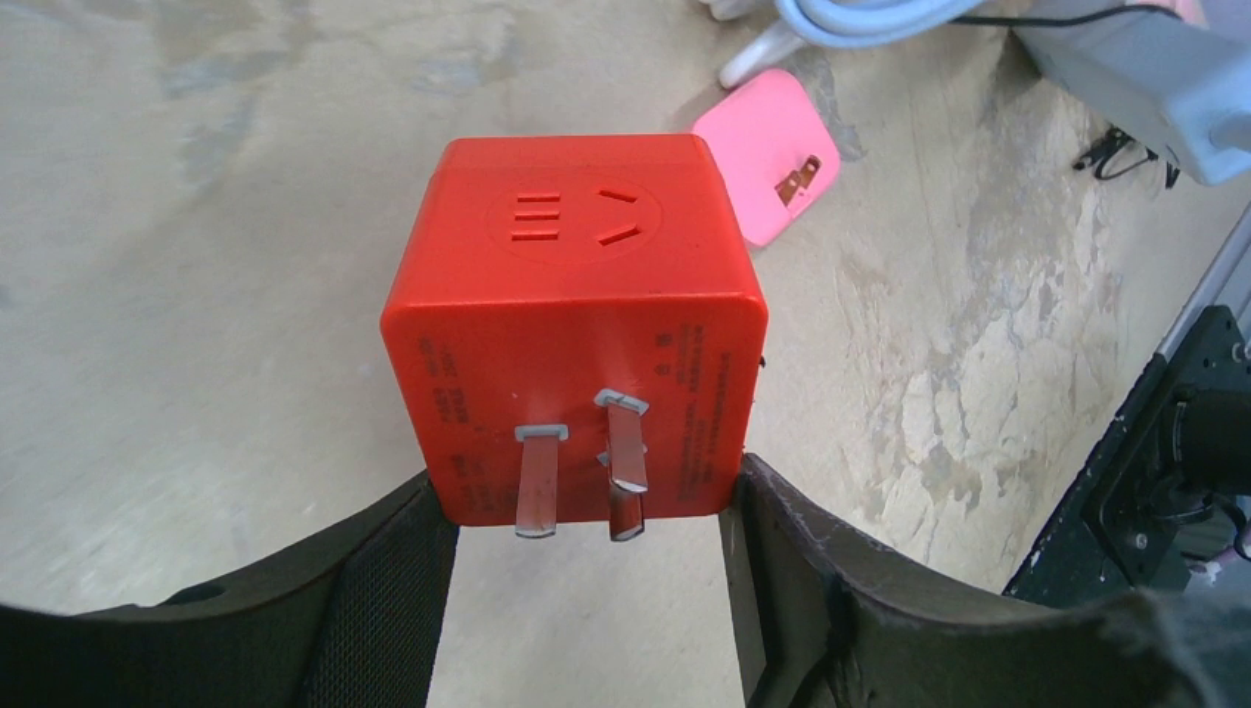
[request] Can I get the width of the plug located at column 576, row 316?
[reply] 5.7cm.
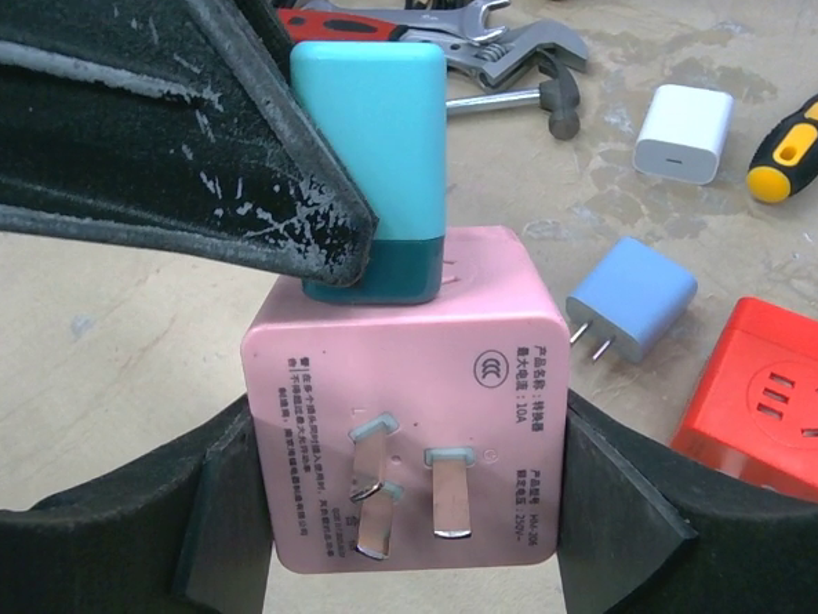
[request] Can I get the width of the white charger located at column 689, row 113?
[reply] 4.0cm.
